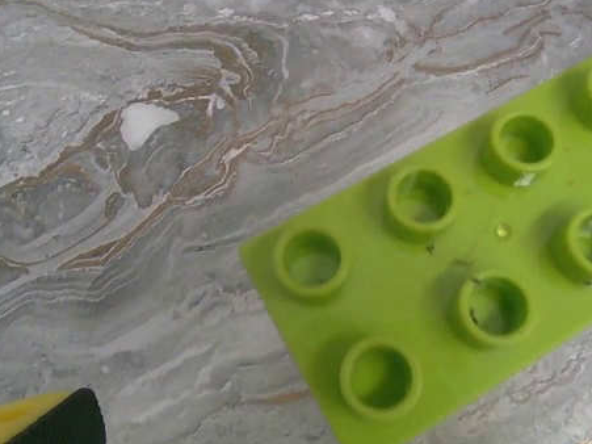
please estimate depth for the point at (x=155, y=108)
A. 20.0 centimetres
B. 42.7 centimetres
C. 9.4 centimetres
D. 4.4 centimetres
A. 20.0 centimetres
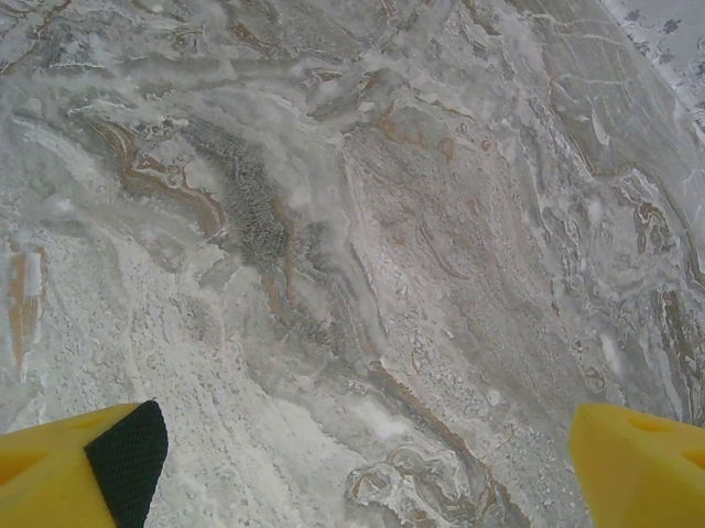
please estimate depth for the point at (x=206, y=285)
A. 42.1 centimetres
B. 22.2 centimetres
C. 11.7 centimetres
B. 22.2 centimetres
